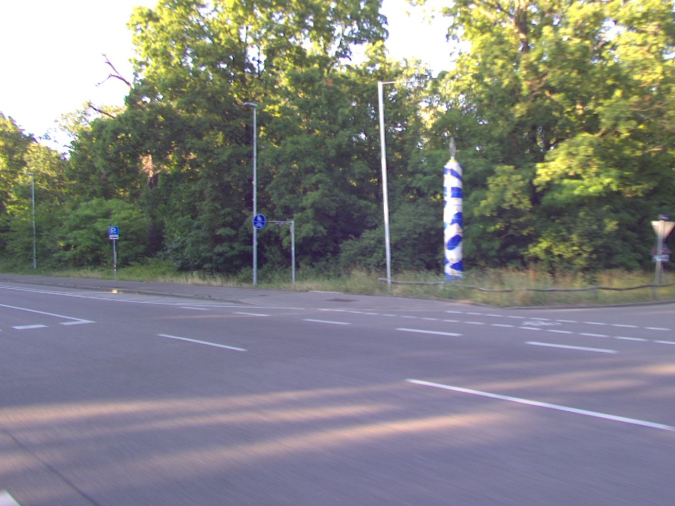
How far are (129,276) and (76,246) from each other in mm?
11734

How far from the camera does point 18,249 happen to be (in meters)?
49.5

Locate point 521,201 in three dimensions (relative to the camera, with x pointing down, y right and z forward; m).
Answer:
(-1.85, 6.78, 18.44)

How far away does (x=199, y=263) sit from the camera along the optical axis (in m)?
31.3

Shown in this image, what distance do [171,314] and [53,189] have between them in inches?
1844

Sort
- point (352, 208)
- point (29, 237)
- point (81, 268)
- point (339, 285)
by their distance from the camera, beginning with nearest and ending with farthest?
point (339, 285)
point (352, 208)
point (81, 268)
point (29, 237)

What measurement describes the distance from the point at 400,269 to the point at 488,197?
5.16 m

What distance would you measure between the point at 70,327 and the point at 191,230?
17.8m

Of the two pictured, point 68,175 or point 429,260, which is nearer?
point 429,260

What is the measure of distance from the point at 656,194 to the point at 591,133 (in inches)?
367

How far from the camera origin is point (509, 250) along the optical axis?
22.4 metres

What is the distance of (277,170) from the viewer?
29486 millimetres

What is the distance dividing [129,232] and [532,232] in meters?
30.1

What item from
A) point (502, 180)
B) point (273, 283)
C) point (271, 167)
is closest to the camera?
point (502, 180)

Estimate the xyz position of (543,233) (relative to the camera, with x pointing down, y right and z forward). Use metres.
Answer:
(-0.74, 8.36, 20.20)

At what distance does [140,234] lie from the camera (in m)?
39.9

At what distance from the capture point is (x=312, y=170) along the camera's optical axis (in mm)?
24821

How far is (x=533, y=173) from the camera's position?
20.7 metres

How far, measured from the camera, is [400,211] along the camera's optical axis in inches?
951

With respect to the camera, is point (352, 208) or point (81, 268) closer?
point (352, 208)

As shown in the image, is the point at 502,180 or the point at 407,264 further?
the point at 407,264

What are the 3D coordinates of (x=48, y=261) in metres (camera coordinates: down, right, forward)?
(0.73, -26.30, 49.33)

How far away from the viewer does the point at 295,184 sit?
25.7 m
